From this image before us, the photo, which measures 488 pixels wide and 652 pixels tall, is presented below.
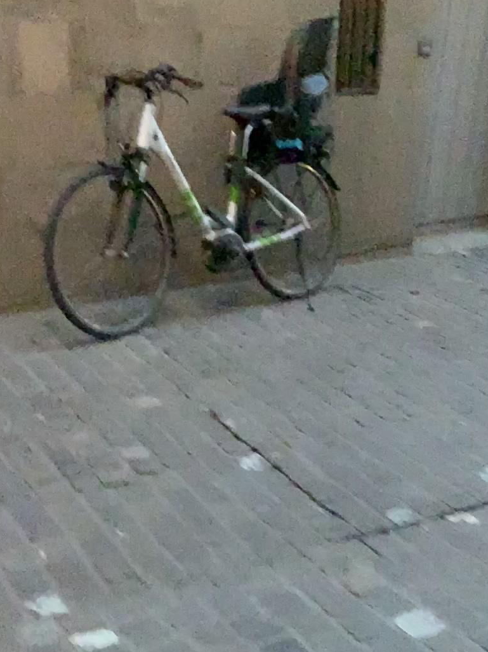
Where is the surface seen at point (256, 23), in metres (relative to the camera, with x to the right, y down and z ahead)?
(0.06, -1.47, 5.00)

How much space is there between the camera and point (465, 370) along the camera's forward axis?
432cm

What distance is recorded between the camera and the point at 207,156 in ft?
16.1

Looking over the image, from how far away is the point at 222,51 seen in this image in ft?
16.0

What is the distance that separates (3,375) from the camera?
3.80 m

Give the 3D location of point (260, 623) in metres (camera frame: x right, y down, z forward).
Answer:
(0.04, 0.71, 2.40)

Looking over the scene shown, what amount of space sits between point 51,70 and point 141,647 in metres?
2.74

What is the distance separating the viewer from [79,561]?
262 cm

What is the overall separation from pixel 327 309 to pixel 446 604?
258cm

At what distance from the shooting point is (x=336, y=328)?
472 centimetres

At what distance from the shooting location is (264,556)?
272cm

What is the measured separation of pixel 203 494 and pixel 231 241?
1848 millimetres

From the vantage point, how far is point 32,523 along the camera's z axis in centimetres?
279

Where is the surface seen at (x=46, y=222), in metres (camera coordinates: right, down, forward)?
(-0.80, -0.42, 4.14)

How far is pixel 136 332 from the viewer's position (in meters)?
4.38
